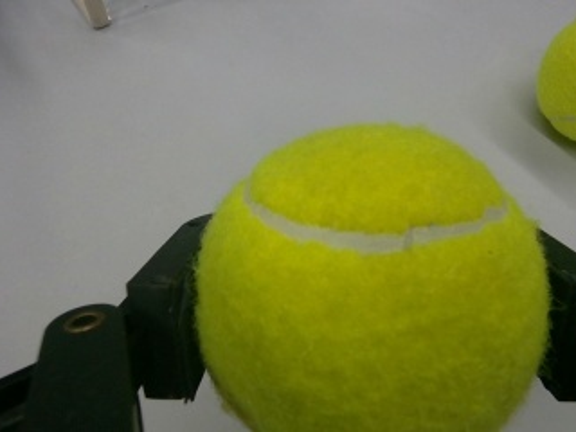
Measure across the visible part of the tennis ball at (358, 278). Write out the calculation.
True size ≈ 5.8 cm
Edges: (197, 278), (544, 278)
Size in the image = 544 - 197 = 347 px
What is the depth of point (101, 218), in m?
0.17
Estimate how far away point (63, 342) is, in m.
0.06
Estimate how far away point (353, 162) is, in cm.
6.4
